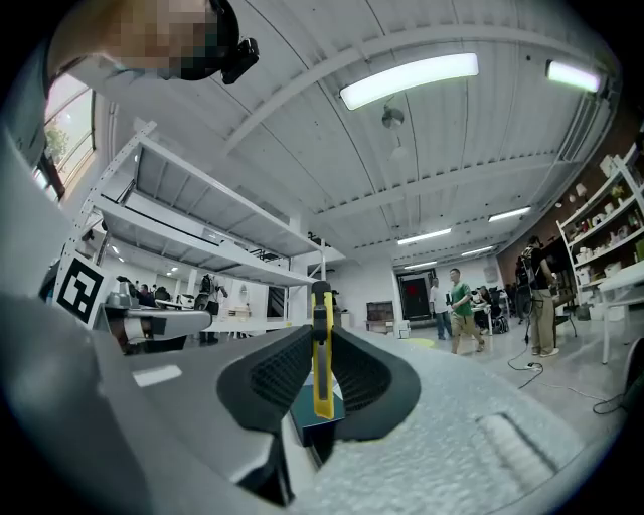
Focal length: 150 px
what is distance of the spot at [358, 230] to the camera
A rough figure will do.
~3.4 m
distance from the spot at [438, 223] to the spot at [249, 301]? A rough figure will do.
~5.2 m
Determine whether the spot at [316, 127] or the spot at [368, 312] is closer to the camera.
the spot at [316, 127]
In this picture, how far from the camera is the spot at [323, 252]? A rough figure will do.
~1.9 m
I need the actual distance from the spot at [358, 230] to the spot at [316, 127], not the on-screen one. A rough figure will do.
~2.4 m
